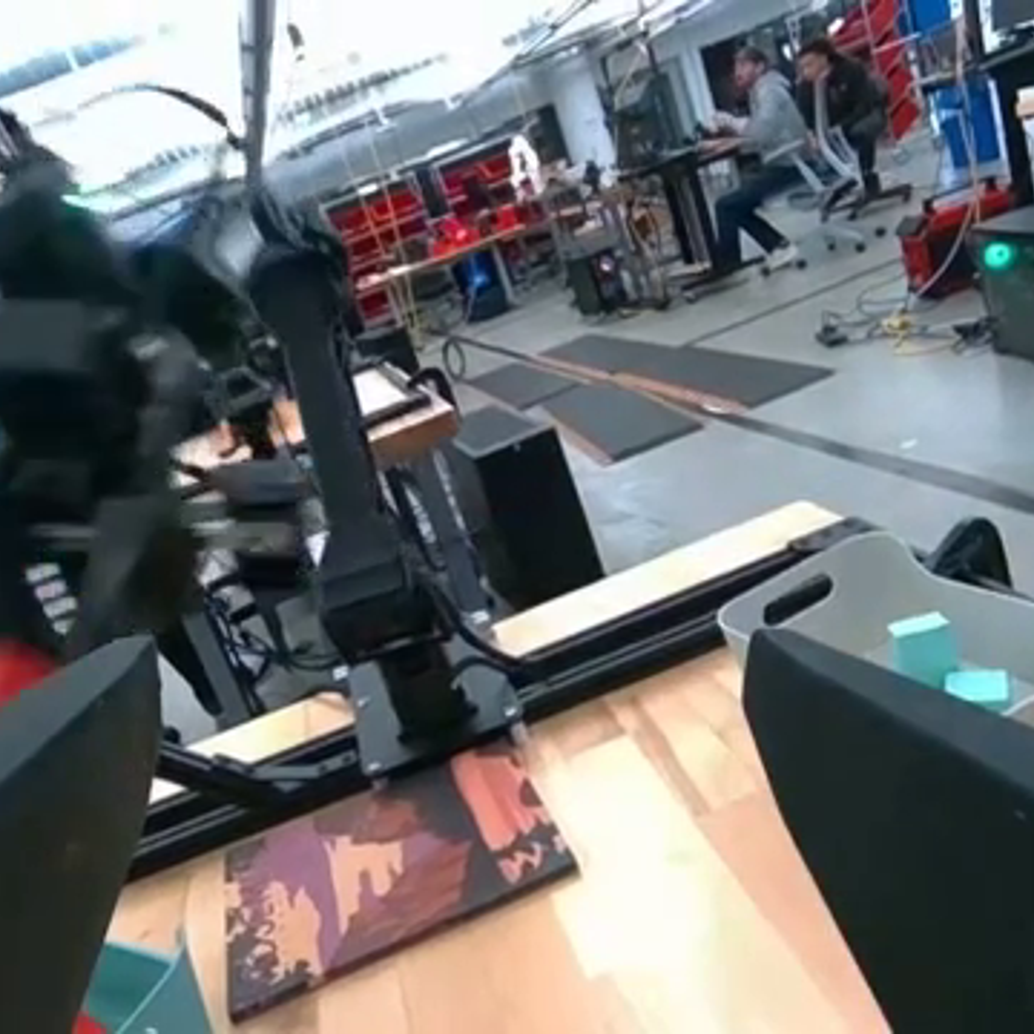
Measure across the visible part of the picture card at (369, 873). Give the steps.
Physical span ≈ 21.7 cm
Opposite edges: (225, 938), (540, 798)
Span in the image = sqrt((540 - 225)^2 + (938 - 798)^2) = 345 px
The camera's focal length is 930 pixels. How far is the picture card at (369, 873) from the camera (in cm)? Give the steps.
Depth = focal length * physical span / span in the image = 930 * 21.7 / 345 = 58.5 cm
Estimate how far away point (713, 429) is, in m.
3.736
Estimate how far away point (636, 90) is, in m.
5.282
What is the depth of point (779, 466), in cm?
317.7
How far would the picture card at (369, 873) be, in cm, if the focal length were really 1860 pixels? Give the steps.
Depth = focal length * physical span / span in the image = 1860 * 21.7 / 345 = 117.0 cm
